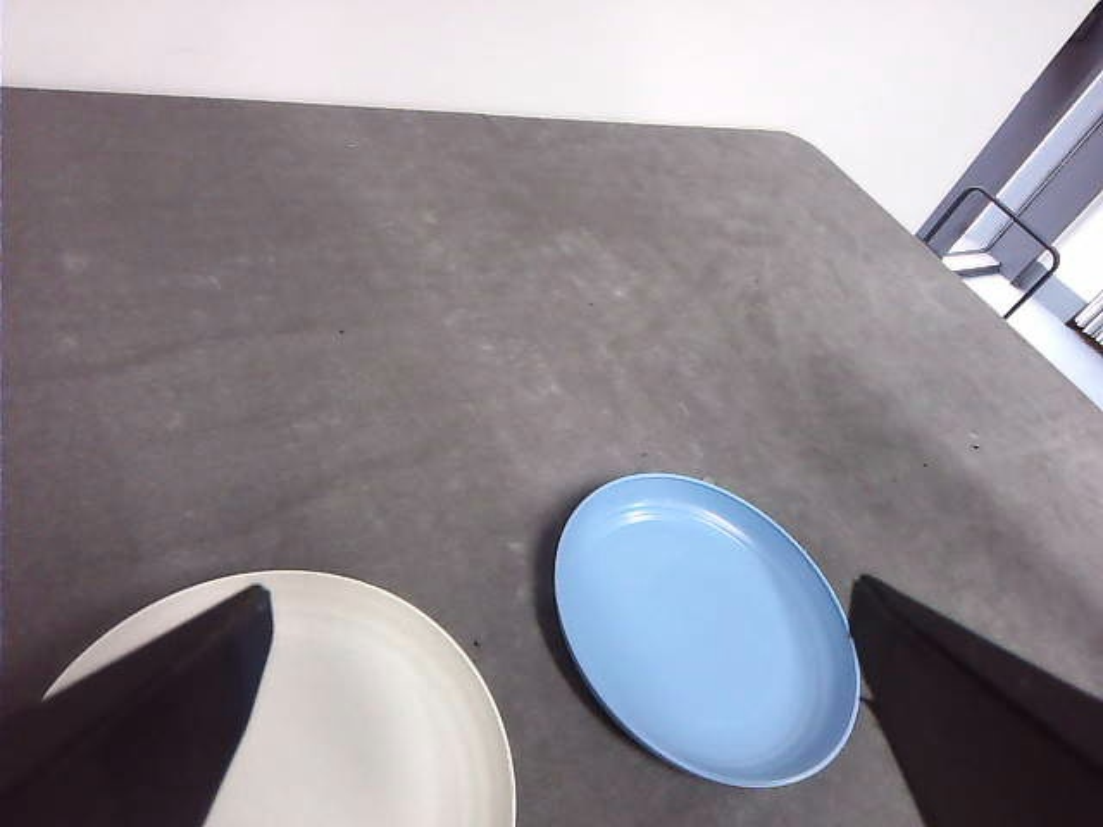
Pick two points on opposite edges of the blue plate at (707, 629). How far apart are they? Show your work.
True size ≈ 19.6 cm
Opposite edges: (580, 505), (832, 757)
Size in pixels = √((832 - 580)² + (757 - 505)²) = 356 px
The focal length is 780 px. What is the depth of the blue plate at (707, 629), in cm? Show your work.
Distance = focal length · true size / size in pixels = 780 · 19.6 / 356 = 42.9 cm
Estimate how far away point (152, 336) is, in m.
0.481
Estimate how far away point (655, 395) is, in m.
0.625
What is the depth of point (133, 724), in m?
0.089
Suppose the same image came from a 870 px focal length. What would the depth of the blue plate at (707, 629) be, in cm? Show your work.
Distance = focal length · true size / size in pixels = 870 · 19.6 / 356 = 47.9 cm
